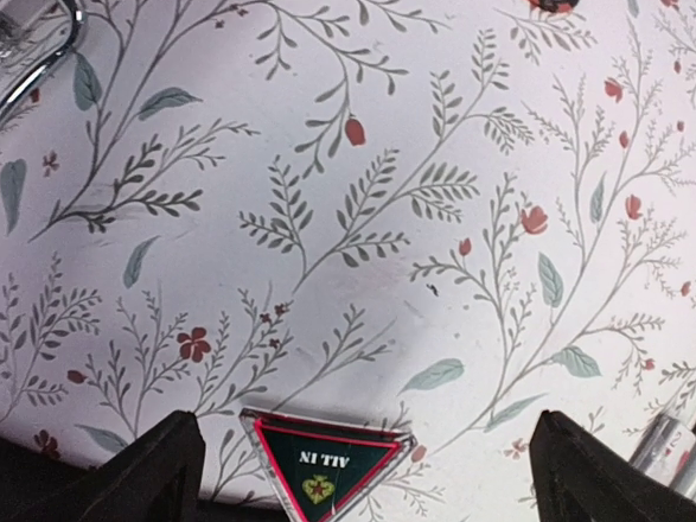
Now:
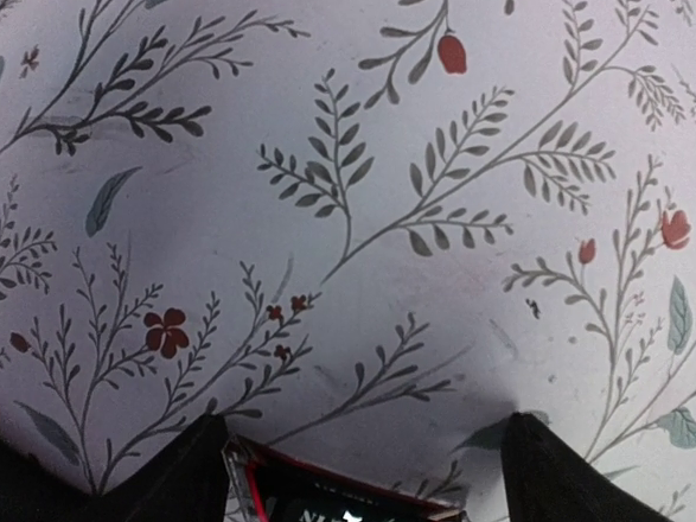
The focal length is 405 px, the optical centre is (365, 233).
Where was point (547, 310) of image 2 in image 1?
[442, 289]
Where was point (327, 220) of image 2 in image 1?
[289, 253]
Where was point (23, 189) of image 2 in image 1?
[65, 261]
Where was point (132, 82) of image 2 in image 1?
[141, 177]
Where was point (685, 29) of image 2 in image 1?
[534, 68]
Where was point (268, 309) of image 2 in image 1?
[261, 316]
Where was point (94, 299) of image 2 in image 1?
[137, 331]
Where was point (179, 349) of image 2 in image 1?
[204, 354]
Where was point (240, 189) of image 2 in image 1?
[231, 242]
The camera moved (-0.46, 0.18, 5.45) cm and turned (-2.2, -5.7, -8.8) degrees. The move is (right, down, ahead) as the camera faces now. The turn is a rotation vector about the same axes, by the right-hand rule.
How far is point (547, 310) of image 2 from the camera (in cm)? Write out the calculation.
Same point in image 1: (442, 289)
Lens distortion: too large to triangulate
Depth by eye ≈ 9.3 cm
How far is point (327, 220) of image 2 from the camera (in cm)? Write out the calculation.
Same point in image 1: (289, 253)
Lens distortion: small
Without the rotation = (289, 253) rotated by (2.2, 5.7, 8.8) degrees = (329, 229)
Shift in y = 229 − 220 = 9 px, too small to triangulate
Depth by eye ≈ 9.3 cm
